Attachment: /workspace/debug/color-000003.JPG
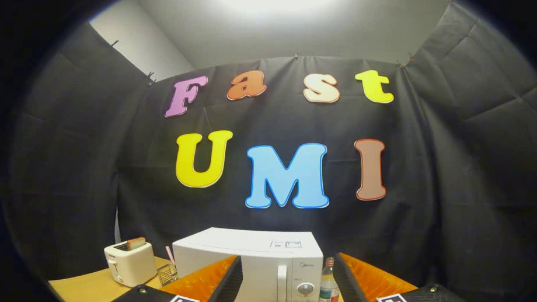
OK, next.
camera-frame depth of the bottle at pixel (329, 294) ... 333 mm
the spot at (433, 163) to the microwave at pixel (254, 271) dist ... 849 mm
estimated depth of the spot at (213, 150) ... 904 mm
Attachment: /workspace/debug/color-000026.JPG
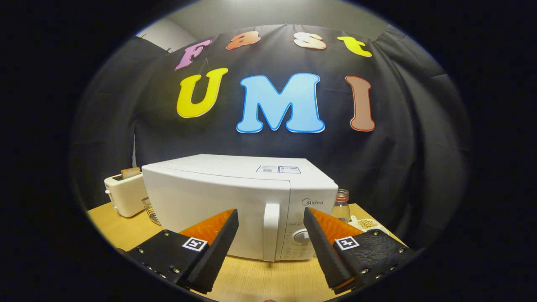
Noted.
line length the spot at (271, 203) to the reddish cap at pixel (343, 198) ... 129 mm
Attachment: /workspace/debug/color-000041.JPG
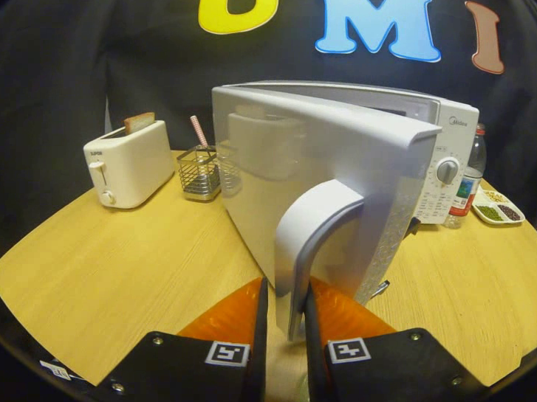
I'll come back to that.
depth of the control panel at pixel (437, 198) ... 325 mm
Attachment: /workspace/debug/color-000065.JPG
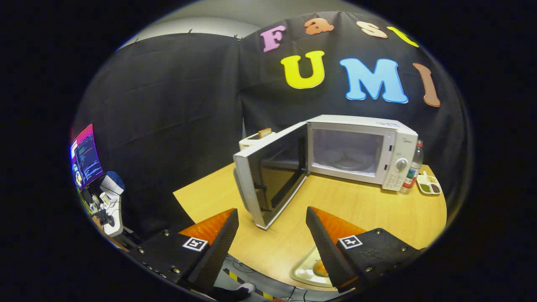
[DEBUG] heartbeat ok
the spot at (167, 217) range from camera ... 705 mm
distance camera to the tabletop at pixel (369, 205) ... 327 mm
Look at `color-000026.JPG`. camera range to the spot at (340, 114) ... 486 mm
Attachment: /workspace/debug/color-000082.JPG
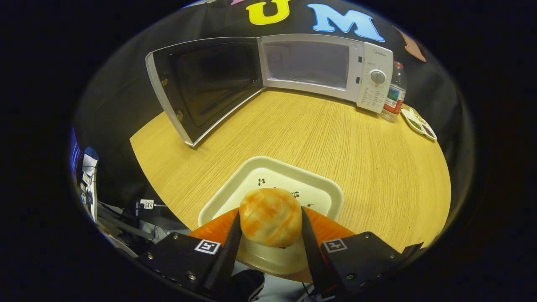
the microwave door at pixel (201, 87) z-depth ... 210 mm
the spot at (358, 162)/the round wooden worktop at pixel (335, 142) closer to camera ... the spot at (358, 162)
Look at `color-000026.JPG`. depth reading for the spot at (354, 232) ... 83 mm
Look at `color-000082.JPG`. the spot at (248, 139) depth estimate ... 270 mm
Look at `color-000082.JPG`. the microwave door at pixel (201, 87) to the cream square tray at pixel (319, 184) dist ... 283 mm
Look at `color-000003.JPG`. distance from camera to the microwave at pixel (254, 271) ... 363 mm
